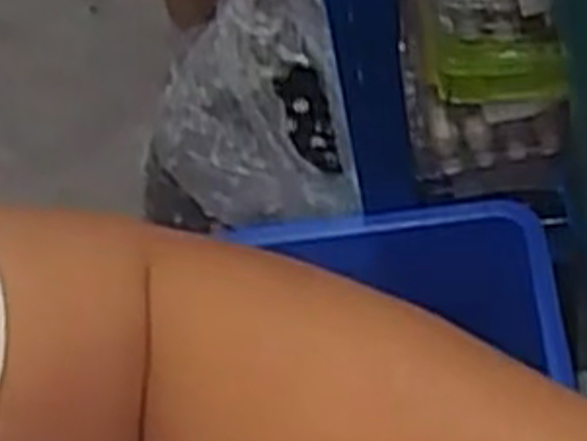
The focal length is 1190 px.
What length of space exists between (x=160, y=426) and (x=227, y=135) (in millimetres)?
930

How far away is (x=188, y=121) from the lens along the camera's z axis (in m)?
1.250

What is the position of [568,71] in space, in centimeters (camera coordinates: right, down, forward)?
(22.3, -12.2, 95.0)

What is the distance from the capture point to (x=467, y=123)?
0.990m

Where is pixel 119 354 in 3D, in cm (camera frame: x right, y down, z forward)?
(-4.5, 3.5, 33.3)

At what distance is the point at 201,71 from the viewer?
130.0 cm

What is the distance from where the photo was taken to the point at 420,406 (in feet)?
1.033

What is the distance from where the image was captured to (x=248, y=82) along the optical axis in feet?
4.224

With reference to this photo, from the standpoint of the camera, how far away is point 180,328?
33.1cm

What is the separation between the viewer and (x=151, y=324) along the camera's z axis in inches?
13.17

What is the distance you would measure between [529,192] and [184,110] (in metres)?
0.403

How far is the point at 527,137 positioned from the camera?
38.90 inches

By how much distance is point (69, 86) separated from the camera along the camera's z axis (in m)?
1.829

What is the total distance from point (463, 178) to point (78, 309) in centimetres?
76.1

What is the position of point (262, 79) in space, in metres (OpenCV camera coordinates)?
(-0.033, -0.154, 1.313)
